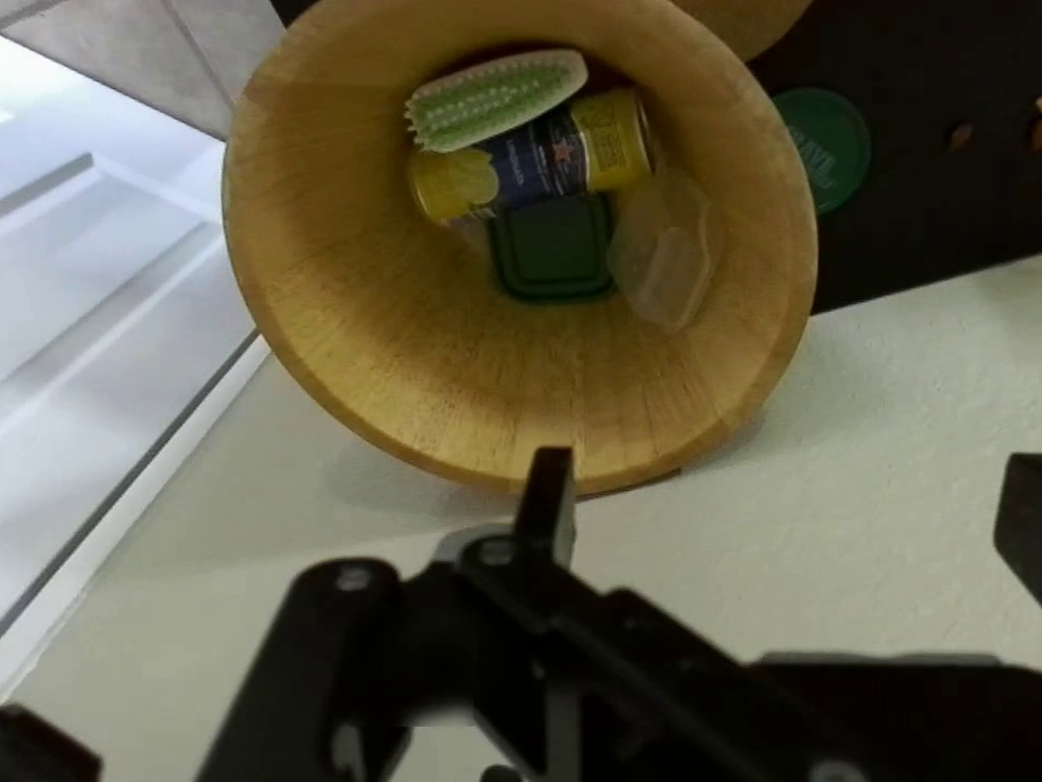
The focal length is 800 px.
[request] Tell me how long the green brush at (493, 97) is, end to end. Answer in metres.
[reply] 0.107 metres
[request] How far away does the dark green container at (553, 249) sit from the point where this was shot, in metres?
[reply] 0.555 metres
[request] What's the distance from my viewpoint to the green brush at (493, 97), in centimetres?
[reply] 44.1 centimetres
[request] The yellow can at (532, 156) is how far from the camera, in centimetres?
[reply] 46.8 centimetres
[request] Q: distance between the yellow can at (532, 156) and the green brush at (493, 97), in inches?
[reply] 1.6 inches
